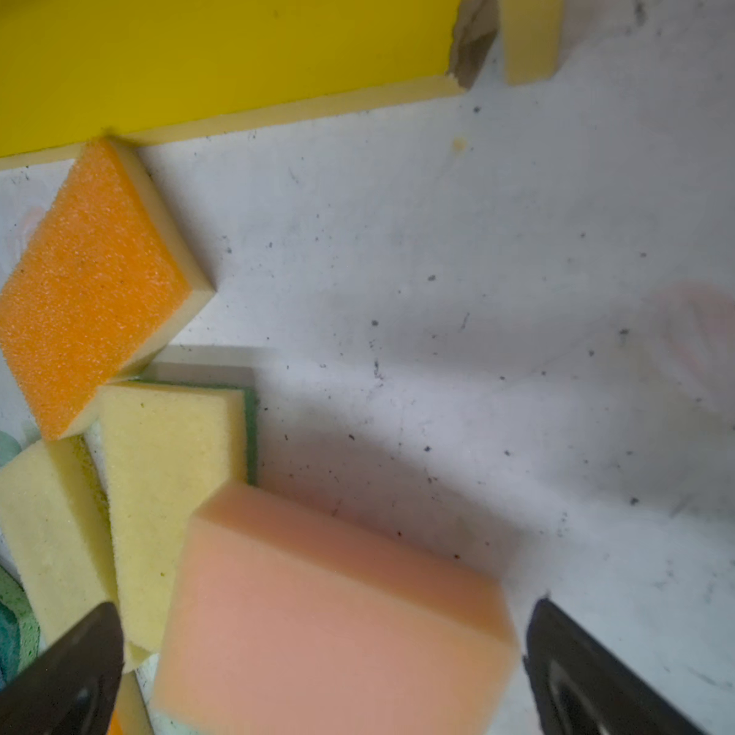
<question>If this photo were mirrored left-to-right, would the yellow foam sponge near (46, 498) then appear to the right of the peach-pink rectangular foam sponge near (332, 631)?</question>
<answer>yes</answer>
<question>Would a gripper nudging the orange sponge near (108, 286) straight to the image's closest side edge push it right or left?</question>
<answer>left</answer>
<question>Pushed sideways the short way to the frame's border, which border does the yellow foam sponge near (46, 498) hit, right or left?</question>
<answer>left</answer>
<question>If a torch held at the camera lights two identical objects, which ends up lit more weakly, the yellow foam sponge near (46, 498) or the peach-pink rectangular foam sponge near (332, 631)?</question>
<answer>the yellow foam sponge</answer>
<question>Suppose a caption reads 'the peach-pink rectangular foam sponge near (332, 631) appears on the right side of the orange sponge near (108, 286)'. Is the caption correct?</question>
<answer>yes</answer>
